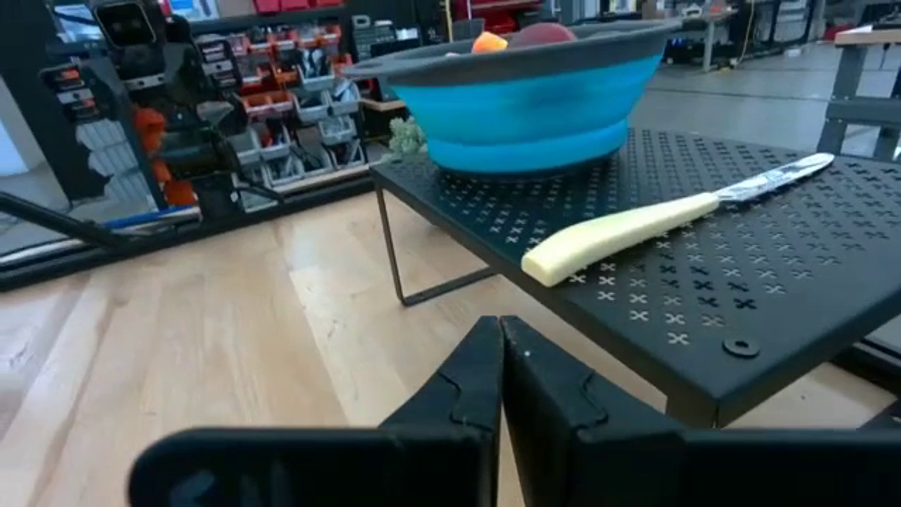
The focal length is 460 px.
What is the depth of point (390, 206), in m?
0.694
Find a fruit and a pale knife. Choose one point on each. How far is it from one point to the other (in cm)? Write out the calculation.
Fruit: at (539, 34), depth ≈ 24.5 cm
Pale knife: at (596, 238), depth ≈ 19.0 cm
Offset in the image plane ≈ 11.3 cm
Depth offset = 24.5 - 19.0 = 5.5 cm
Total distance = √(offset in the image plane² + depth offset²) = √(11.3² + 5.5²) = 12.6 cm
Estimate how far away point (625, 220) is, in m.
0.202
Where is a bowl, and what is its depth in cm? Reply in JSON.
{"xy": [521, 110], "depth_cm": 25.1}
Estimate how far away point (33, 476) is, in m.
0.309
